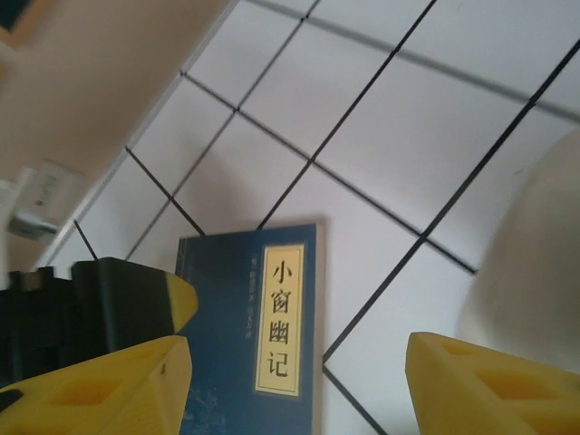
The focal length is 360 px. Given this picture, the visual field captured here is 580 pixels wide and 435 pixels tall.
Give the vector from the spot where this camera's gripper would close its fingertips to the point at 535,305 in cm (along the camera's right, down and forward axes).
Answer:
(8.6, -0.4, 3.4)

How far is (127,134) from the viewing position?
0.392 meters

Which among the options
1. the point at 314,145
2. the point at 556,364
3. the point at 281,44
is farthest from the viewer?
the point at 281,44

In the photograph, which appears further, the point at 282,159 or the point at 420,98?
the point at 282,159

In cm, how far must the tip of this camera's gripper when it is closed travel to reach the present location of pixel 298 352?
13.5

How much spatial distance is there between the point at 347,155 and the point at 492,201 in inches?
3.83

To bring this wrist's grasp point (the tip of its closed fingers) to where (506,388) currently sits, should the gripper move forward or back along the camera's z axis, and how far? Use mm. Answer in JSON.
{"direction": "back", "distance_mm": 22}

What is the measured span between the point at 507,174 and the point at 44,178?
272mm

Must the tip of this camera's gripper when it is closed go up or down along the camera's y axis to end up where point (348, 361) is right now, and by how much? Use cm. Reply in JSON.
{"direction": "down", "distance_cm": 4.9}

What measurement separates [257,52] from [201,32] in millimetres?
94

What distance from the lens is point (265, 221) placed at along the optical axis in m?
0.271

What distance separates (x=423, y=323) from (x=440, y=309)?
0.041 feet

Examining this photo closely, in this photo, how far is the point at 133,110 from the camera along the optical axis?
39.8 centimetres

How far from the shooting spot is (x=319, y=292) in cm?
23.0

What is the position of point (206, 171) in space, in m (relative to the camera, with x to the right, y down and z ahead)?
(-0.074, -0.044, 0.316)

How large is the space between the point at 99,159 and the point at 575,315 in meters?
0.435

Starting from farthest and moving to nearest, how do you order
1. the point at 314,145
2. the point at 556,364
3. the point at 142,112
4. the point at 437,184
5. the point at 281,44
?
1. the point at 142,112
2. the point at 281,44
3. the point at 314,145
4. the point at 437,184
5. the point at 556,364

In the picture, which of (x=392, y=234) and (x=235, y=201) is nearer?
(x=392, y=234)

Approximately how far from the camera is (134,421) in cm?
6.4

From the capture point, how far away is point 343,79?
0.274 m

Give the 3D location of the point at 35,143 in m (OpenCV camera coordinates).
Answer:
(-0.281, -0.086, 0.391)

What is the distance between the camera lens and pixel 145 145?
370mm

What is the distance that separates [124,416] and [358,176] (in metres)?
0.209

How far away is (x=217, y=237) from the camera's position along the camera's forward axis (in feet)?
0.906

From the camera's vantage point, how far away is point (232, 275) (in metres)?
0.259

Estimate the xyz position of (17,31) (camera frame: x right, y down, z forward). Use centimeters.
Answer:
(-25.8, -18.0, 33.7)

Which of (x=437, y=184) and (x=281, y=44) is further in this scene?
(x=281, y=44)
